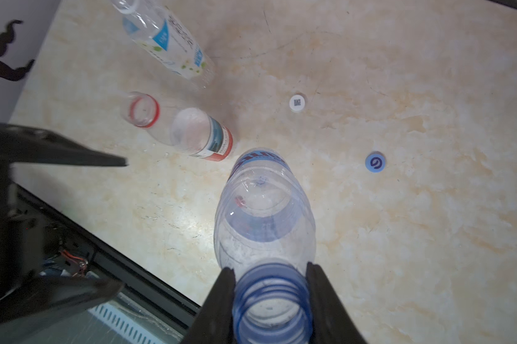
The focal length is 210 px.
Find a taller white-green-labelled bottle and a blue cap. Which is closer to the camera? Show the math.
Taller white-green-labelled bottle: pixel (153, 26), depth: about 25.9 cm
Blue cap: pixel (376, 160), depth: about 37.3 cm
Depths: 25.9 < 37.3
Closer: taller white-green-labelled bottle
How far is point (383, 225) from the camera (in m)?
0.368
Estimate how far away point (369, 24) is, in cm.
39.2
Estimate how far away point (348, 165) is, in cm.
38.2
